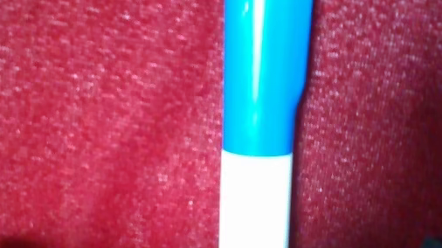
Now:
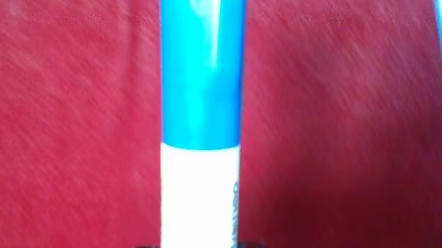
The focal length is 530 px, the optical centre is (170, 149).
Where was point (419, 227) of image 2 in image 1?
out of view
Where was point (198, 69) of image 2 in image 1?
moved
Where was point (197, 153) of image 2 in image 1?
moved
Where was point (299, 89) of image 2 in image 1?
out of view
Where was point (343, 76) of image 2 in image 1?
out of view
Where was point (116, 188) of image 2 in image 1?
out of view
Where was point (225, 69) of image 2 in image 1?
moved
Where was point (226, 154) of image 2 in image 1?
moved
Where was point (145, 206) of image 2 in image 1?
out of view
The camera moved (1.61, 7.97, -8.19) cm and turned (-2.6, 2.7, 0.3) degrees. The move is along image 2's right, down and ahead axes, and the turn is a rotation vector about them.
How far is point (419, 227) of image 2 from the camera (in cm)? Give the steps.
Match in image 1: out of view, so can't triangulate
Depth ≈ 24.9 cm
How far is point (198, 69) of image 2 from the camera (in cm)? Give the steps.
Match in image 1: it moved, so can't triangulate
Depth ≈ 9.2 cm
